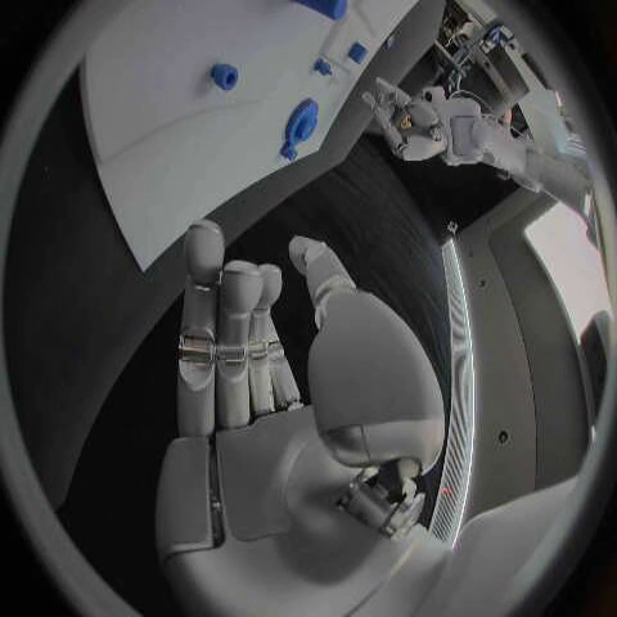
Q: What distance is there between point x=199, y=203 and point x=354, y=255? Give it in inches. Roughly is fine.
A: 36 inches.
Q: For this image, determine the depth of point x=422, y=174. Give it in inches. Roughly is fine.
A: 69 inches.
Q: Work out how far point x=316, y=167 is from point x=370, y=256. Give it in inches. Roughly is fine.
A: 28 inches.
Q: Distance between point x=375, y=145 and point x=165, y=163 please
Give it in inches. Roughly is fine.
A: 106 inches.
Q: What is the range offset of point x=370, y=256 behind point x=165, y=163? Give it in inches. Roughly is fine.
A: 37 inches.
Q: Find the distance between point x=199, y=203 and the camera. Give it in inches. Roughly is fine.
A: 6 inches.
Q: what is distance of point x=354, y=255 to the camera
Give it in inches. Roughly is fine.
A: 37 inches.
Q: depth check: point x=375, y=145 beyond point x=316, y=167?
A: Yes.
